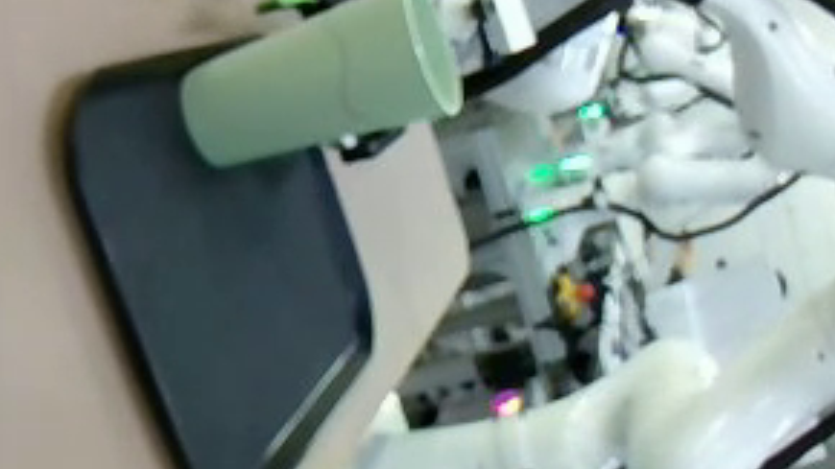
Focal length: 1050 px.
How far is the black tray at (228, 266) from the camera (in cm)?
65.3
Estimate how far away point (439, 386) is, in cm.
278.4
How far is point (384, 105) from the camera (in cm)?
59.5
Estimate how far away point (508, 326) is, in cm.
269.8
